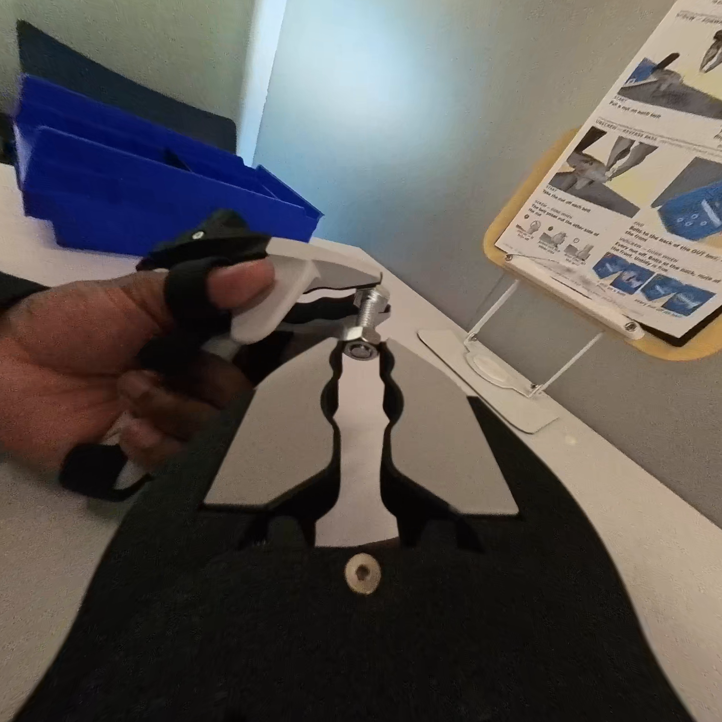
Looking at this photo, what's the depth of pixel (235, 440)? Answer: Estimated at 7.6 centimetres.
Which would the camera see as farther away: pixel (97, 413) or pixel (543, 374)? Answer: That would be pixel (543, 374).
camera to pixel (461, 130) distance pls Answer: Somewhere near 60.2 centimetres.
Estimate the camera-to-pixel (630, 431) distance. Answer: It's about 46.6 centimetres away.
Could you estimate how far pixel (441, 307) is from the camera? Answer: Depth: 66.6 centimetres.
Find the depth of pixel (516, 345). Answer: It's about 56.3 centimetres away.
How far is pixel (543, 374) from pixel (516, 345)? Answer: It comes to 6.9 centimetres.
